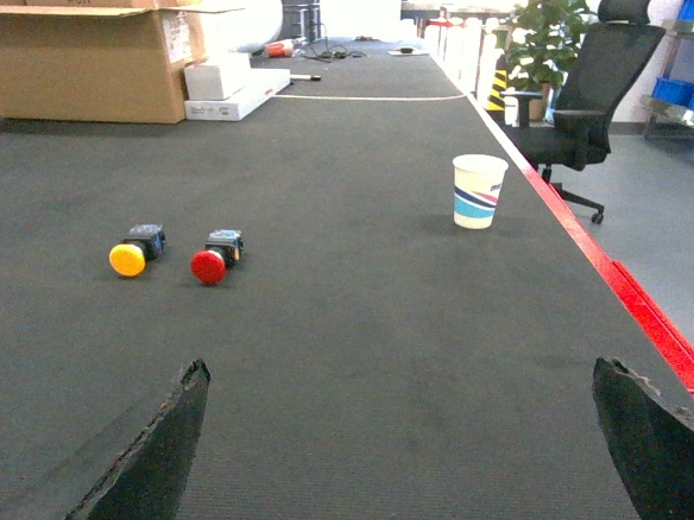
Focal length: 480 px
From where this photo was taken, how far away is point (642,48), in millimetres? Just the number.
2175
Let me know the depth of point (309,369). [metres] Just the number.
0.426
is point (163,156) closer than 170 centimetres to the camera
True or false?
True
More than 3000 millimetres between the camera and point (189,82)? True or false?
False
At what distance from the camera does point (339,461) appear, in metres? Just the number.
0.342
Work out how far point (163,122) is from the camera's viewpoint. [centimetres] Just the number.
119.3
